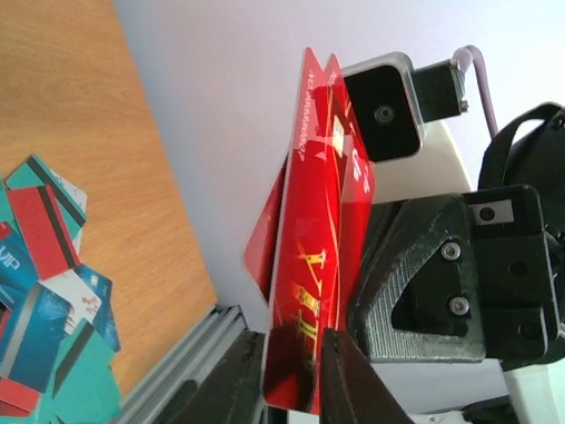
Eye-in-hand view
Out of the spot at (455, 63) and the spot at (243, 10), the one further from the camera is the spot at (243, 10).
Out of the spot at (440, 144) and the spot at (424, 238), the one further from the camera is the spot at (440, 144).
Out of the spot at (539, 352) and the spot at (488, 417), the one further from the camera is the spot at (488, 417).
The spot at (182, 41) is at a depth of 68.3 centimetres.
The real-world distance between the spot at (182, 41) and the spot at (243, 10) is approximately 10.7 centimetres.
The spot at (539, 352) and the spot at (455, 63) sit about 12.4 centimetres from each other.
